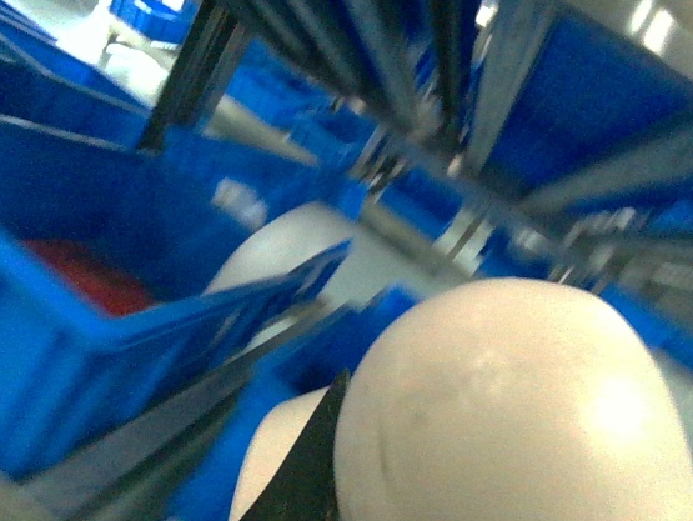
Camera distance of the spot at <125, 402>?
About 48 cm.

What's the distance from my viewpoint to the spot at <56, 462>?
About 42 cm.

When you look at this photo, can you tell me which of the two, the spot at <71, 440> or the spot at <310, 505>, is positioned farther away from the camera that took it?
The spot at <71, 440>.

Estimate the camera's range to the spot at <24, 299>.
About 36 cm.

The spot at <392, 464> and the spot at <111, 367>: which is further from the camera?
The spot at <111, 367>.

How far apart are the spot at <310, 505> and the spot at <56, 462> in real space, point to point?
About 44 cm.

